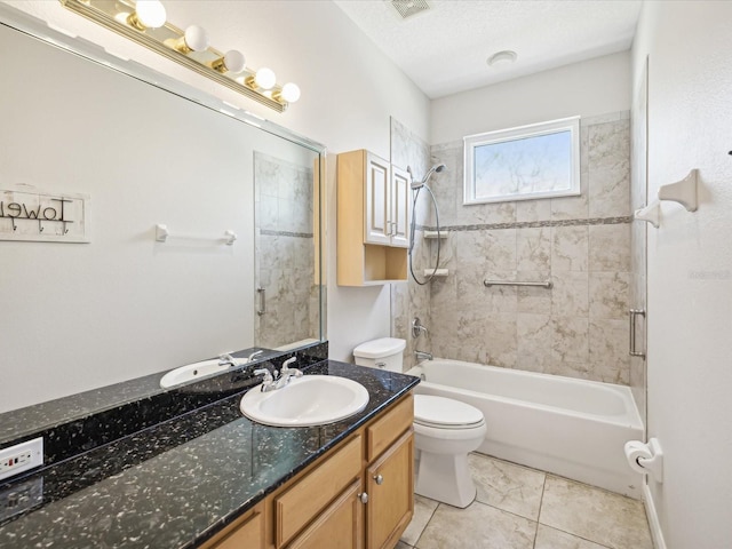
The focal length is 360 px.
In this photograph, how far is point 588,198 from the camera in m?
2.73

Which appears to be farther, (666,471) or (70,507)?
(666,471)

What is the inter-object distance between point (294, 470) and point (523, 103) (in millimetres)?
3186

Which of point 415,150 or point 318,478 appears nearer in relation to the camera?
point 318,478

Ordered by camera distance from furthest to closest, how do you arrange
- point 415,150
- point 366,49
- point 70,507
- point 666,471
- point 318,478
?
point 415,150 → point 366,49 → point 666,471 → point 318,478 → point 70,507

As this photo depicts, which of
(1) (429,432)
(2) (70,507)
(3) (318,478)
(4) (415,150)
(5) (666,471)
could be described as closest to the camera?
(2) (70,507)

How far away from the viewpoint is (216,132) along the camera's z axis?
1.43m

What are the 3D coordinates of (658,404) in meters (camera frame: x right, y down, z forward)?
(1.37, 0.61, 1.67)

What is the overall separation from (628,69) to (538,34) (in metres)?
0.79

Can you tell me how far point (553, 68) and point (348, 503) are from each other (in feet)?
10.8

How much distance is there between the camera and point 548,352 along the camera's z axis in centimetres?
286

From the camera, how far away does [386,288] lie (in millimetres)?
2602

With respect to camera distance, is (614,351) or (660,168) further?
(614,351)

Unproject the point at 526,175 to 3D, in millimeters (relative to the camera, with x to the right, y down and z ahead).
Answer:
(1366, -841, 3023)

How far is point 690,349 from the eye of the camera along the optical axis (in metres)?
1.16

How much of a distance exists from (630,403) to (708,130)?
202 cm

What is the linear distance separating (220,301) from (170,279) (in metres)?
0.23

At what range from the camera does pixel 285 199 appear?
1.78m

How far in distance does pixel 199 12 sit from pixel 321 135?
2.57 ft

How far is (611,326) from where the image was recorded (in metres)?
2.65

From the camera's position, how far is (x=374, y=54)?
2.48 meters

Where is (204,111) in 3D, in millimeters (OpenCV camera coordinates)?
(-628, -633, 1381)

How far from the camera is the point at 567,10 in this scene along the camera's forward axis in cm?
219
